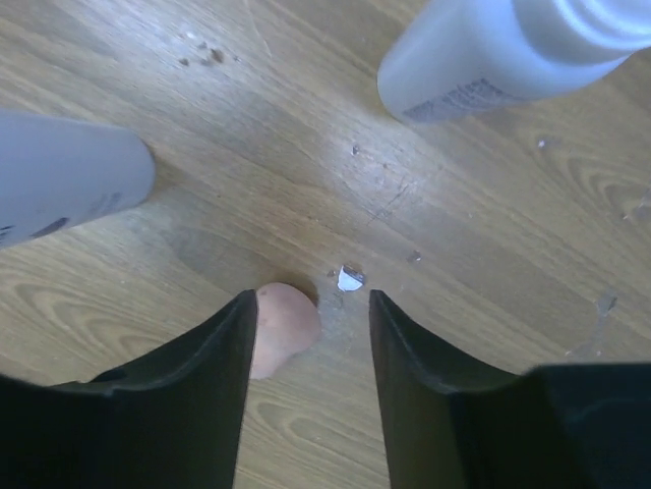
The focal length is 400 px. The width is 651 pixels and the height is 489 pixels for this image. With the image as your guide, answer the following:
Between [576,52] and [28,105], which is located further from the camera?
[28,105]

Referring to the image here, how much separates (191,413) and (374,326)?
2.62 inches

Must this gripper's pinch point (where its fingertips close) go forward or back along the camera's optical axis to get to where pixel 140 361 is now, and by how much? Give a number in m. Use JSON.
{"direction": "back", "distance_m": 0.064}

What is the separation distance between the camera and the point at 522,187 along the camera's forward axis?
217mm

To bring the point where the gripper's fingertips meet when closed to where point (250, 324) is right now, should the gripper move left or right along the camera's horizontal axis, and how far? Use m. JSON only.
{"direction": "left", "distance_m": 0.020}

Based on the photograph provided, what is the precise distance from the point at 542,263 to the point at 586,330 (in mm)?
54

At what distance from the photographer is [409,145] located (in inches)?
8.22

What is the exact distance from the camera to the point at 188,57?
7.64 inches

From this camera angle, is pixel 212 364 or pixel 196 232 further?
pixel 196 232

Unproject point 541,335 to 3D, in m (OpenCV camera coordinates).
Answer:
(0.128, 0.053, 0.238)

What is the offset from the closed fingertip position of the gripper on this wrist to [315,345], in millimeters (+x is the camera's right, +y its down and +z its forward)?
(-1, 38, 84)

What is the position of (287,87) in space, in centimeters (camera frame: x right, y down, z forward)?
(-2.1, -8.0, 19.9)

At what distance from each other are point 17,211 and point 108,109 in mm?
109

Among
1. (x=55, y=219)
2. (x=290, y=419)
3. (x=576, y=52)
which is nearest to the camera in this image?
(x=576, y=52)

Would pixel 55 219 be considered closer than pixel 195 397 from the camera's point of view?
No

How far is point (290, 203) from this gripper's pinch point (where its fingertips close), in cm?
7.8

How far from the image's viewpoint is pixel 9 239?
0.115m

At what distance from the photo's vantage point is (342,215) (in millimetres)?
216

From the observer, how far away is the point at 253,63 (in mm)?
196

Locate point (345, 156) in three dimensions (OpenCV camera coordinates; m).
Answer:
(0.009, -0.047, 0.209)

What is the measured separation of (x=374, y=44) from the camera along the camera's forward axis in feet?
0.646

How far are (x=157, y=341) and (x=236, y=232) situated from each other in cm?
8.0

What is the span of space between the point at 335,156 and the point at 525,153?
0.335 ft

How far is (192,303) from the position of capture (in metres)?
0.223

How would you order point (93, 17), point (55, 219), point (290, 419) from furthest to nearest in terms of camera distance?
point (290, 419), point (93, 17), point (55, 219)

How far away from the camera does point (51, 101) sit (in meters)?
0.196

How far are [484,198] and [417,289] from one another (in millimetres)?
62
